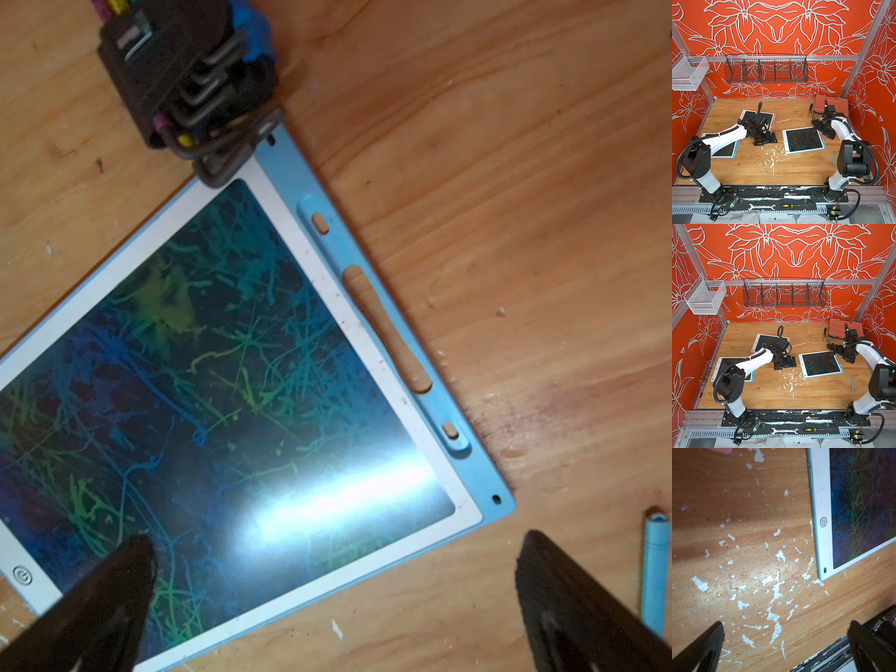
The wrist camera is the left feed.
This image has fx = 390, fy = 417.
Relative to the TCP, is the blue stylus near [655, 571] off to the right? Yep
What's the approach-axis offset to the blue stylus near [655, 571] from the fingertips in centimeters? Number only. 4.7
